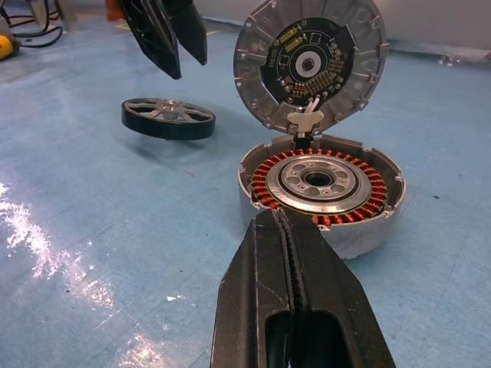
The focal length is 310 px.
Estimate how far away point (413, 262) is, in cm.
16.4
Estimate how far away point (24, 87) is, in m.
0.43
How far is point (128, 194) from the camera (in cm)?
22.7
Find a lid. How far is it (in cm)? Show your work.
Location: (309, 57)
Edge pixels: (234, 67), (382, 67)
Apparent size = 382 - 234 = 148 px
Real size ≈ 9.5 cm
Distance from the camera = focal length × real size / apparent size = 310 × 9.5 / 148 = 19.9 cm
